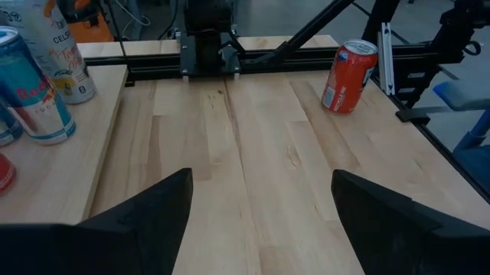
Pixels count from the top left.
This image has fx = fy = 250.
Prompt: Does the robot need to move its hand up or down, as its camera sees things, to point at the lid at (361, 46)?
Response: Up.

Prompt: I need the distance between the fingertips and the white can at (33, 15).
Response: 36.8 cm.

Prompt: Looking down from my wrist, is the lid at (361, 46) off to my left?
Response: No.

Prompt: The lid at (361, 46) — depth?
Response: 39.7 cm.

